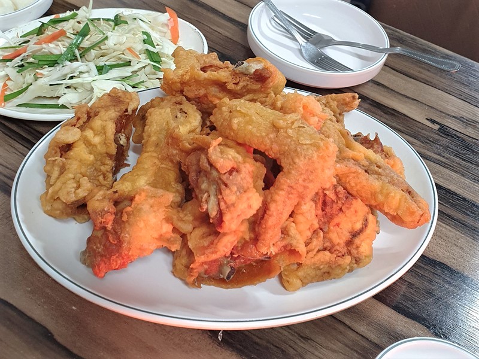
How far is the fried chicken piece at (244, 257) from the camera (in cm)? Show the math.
Edges: (173, 256), (303, 257)
Physical span ≈ 8.0 cm
Span in the image = √((303 - 173)² + (257 - 256)²) = 130 px
Focal length ≈ 360 px
Distance = focal length · physical span / span in the image = 360 · 8.0 / 130 = 22.2 cm
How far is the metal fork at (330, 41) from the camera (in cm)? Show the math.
Edges: (285, 17), (460, 68)
Physical span ≈ 19.2 cm
Span in the image = √((460 - 285)² + (68 - 17)²) = 182 px
Distance = focal length · physical span / span in the image = 360 · 19.2 / 182 = 38.0 cm
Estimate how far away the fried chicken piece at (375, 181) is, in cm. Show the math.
Edges: (320, 130), (430, 220)
Physical span ≈ 9.9 cm
Span in the image = √((430 - 320)² + (220 - 130)²) = 142 px
Distance = focal length · physical span / span in the image = 360 · 9.9 / 142 = 25.1 cm
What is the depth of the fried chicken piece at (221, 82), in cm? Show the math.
Edges: (162, 75), (282, 92)
Physical span ≈ 9.1 cm
Span in the image = √((282 - 162)² + (92 - 75)²) = 121 px
Distance = focal length · physical span / span in the image = 360 · 9.1 / 121 = 27.1 cm
